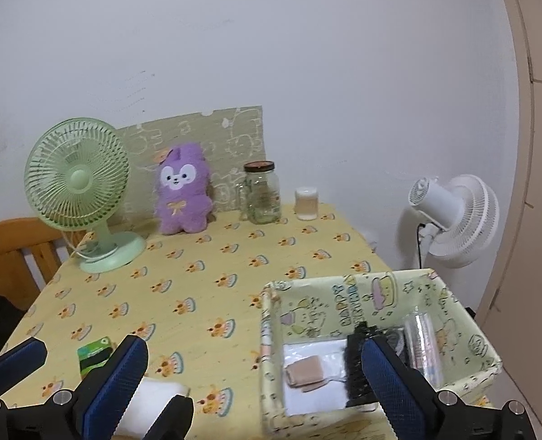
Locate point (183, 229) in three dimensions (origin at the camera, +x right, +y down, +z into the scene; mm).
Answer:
(-211, 20, 656)

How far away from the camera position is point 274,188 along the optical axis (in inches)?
25.57

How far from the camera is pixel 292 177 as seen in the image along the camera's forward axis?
0.763m

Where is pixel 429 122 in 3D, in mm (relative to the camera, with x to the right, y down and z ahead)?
(505, -328, 754)

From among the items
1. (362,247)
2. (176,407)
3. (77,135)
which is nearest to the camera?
(176,407)

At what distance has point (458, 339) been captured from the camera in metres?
0.203

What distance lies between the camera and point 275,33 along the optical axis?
2.003 feet

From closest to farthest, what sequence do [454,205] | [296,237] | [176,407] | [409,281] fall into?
[176,407] → [409,281] → [296,237] → [454,205]

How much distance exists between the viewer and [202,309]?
1.278 ft

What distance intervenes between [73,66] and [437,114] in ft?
3.546

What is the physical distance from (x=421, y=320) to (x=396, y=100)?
27.75 inches

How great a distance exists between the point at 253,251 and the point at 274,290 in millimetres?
275

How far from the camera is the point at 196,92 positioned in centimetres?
64.2

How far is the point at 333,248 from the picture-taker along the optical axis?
1.767 ft

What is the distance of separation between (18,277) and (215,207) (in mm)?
775

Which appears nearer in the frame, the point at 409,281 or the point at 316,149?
the point at 409,281

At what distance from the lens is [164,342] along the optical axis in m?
0.326

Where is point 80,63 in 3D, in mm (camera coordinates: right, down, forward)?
(-493, -453, 536)

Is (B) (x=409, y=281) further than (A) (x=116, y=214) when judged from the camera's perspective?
No

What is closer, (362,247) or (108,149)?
(108,149)

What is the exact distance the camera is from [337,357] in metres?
0.259

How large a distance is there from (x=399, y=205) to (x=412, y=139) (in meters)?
0.217

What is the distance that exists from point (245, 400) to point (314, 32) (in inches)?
31.62
